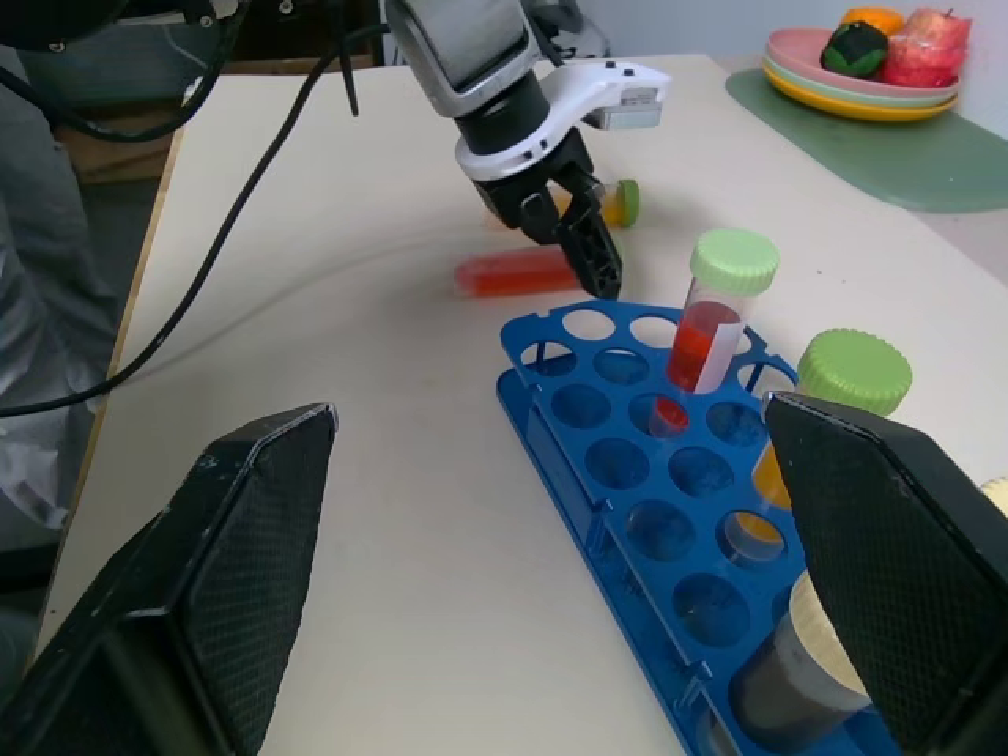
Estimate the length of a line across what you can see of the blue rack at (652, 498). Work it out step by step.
Actual size ~ 19.4 cm
Edge pixels: (642, 306), (663, 707)
Size in pixels = sqrt((663 - 642)**2 + (707 - 306)**2) = 402 px
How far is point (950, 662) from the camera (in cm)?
6.1
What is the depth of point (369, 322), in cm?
39.0
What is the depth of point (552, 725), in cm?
23.3
